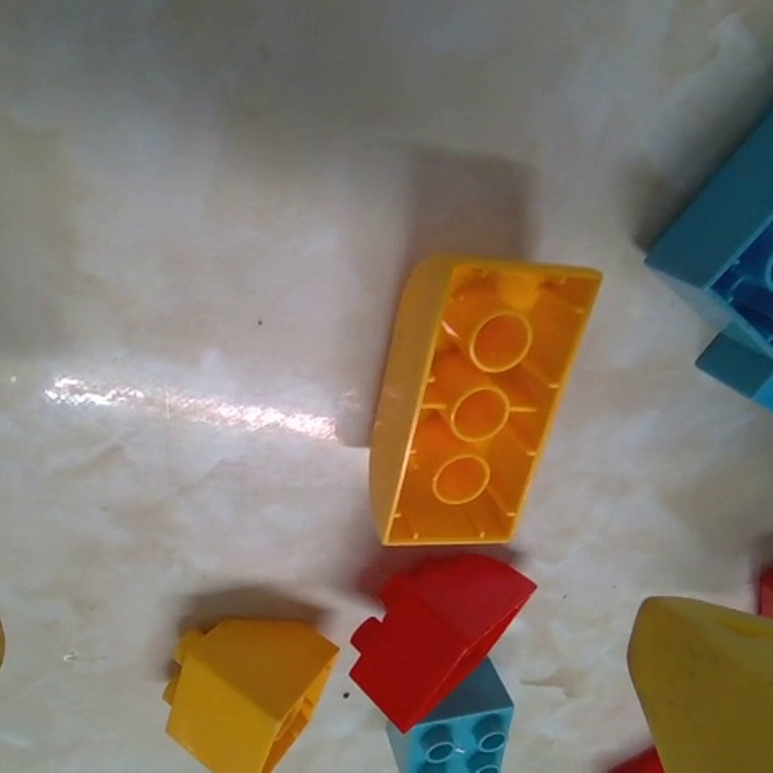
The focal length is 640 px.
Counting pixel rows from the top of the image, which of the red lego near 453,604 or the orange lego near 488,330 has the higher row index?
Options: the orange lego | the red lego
the red lego

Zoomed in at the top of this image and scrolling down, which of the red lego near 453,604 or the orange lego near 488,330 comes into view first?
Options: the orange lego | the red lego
the orange lego

